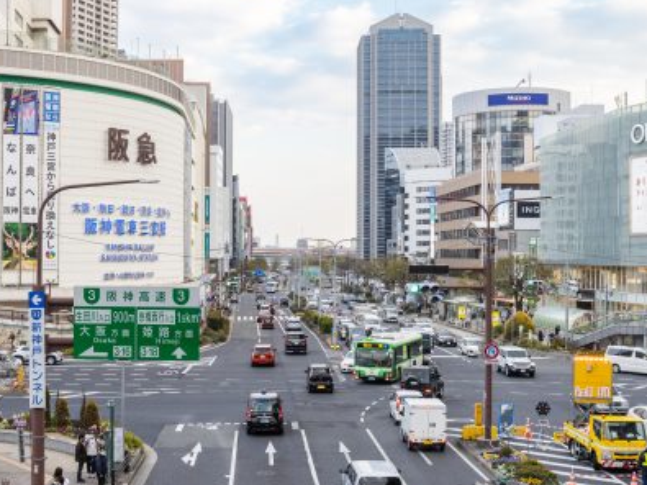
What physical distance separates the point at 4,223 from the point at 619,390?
50.9m

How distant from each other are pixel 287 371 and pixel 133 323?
35491 millimetres

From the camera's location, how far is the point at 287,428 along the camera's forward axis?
3971 cm

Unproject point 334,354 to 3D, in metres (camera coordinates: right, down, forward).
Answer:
(0.93, 9.23, 74.99)

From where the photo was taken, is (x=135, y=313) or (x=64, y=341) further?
(x=64, y=341)

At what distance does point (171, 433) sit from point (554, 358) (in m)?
43.8

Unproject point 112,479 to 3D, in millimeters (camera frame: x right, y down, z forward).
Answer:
(-6351, 7117, 27077)

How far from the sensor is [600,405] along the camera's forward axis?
4138 cm

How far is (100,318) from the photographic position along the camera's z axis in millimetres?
27970

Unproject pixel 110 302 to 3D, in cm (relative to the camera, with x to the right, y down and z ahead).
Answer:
(-657, 185, 2792)

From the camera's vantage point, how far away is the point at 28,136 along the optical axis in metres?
77.6

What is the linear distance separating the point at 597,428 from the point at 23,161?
192 ft

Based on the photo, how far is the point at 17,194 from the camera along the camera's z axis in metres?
76.9

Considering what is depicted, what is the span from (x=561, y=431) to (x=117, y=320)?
68.1 feet

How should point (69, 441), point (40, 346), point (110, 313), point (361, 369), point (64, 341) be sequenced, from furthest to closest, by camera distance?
point (64, 341)
point (361, 369)
point (69, 441)
point (110, 313)
point (40, 346)

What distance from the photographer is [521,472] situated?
28.5 metres

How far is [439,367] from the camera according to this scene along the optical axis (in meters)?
65.7

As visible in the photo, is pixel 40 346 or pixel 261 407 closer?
pixel 40 346

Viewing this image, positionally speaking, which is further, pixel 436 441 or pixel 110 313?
pixel 436 441

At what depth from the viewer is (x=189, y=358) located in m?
28.0

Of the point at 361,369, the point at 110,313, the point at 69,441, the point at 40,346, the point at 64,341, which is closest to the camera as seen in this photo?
the point at 40,346

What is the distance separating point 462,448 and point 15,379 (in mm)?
30389

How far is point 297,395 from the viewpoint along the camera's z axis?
165 ft
